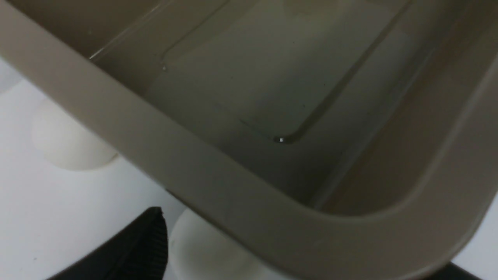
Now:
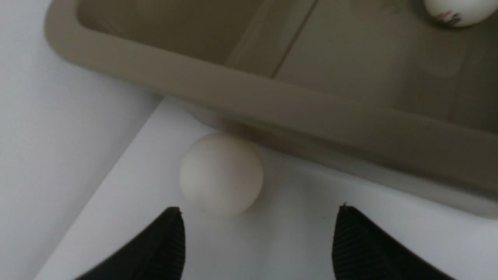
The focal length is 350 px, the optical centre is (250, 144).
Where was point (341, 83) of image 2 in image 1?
[243, 69]
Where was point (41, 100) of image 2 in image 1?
out of view
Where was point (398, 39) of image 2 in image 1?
[311, 40]
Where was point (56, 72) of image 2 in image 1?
out of view
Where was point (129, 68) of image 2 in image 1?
out of view
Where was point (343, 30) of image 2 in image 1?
[266, 18]
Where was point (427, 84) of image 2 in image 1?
[319, 89]
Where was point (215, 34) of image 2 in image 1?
out of view
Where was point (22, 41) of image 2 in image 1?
out of view
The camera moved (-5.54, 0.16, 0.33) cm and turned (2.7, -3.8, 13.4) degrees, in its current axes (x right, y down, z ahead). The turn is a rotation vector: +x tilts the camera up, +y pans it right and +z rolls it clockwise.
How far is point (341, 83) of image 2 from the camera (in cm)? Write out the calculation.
Match in image 1: (243, 69)
Lens distortion: small
With the camera's turn undone = (243, 69) rotated by (-2.7, 3.8, -13.4) degrees = (251, 87)
Parallax in x = 251 - 341 = -90 px
Pixels from centre = 251 - 250 = 1 px
Depth = (focal length · move right - pixels from centre · move ahead) / parallax = (350 · (-5.54) - 1 · 0.33) / (-90) = (-1939 - 0.33) / (-90) = -1939.33 / (-90) = 21.5 cm
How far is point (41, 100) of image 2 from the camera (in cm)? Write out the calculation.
Match in image 1: out of view, so can't triangulate
Estimated depth ≈ 16.9 cm
